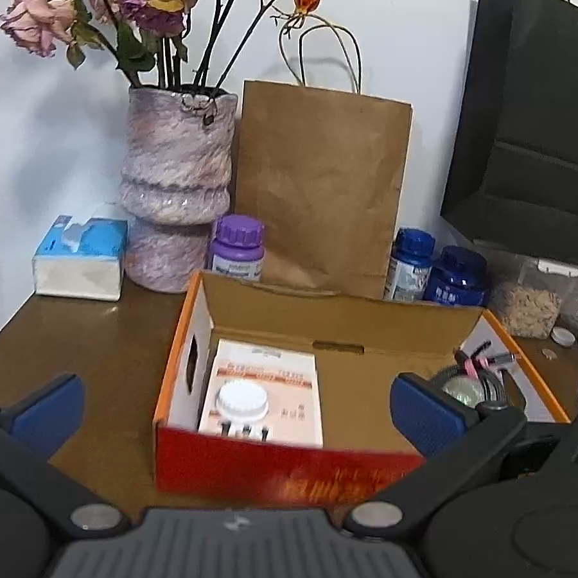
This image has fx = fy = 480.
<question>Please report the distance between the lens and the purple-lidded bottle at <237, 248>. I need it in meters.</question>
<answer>0.533 m.</answer>
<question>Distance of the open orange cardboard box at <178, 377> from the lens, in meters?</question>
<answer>0.334 m.</answer>
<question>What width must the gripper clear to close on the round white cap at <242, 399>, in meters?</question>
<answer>0.040 m.</answer>
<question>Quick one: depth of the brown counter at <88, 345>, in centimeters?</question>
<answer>45.7 cm.</answer>
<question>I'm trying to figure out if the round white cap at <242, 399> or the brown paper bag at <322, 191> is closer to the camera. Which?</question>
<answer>The round white cap.</answer>
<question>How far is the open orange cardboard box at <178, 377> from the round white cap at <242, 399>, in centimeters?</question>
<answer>5.7 cm.</answer>
